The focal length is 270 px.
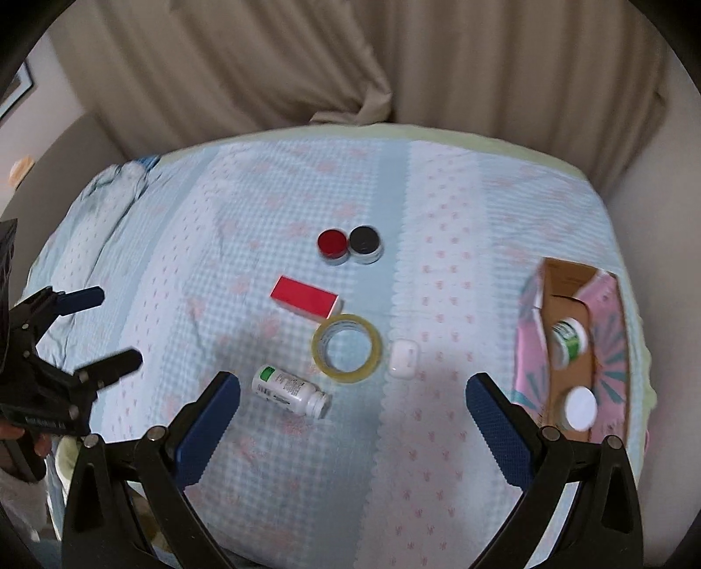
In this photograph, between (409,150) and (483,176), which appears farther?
(409,150)

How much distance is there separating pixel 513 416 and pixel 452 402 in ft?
1.030

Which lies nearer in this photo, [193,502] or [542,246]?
[193,502]

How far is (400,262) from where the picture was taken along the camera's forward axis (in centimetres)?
45.9

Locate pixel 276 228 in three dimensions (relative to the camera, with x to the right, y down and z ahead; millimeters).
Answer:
(-150, -143, 525)

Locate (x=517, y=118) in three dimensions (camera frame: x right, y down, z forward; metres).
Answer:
(0.518, -0.554, 0.563)

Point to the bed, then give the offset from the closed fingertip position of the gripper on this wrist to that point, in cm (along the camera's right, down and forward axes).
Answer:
[438, 482], offset (12.4, 22.2, 16.7)

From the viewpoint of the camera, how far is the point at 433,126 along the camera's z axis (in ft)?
2.250

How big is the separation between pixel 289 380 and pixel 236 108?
933mm

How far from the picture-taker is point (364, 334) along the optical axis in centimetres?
40.8

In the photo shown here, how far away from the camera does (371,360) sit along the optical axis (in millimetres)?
363

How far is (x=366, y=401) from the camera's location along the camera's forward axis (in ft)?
1.199

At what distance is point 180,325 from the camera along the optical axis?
452 millimetres

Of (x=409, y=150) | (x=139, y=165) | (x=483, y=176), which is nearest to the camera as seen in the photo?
(x=483, y=176)

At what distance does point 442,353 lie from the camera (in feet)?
1.256

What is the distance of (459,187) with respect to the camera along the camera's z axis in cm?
51.8

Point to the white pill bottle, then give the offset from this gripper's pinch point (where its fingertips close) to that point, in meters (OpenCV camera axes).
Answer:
(290, 391), offset (-0.082, 0.092, 0.219)

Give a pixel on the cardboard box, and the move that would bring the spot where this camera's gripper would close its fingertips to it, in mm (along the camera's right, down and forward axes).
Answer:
[568,378], offset (360, 96, 188)

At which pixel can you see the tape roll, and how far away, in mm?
[347,348], 404 mm

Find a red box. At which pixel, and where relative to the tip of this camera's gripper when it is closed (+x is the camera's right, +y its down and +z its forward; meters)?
(306,301), offset (-0.068, -0.031, 0.280)

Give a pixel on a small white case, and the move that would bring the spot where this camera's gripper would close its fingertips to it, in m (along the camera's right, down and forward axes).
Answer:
(403,360), offset (0.078, 0.055, 0.250)

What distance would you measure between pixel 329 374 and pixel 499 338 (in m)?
0.270

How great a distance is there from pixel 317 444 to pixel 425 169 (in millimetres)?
593
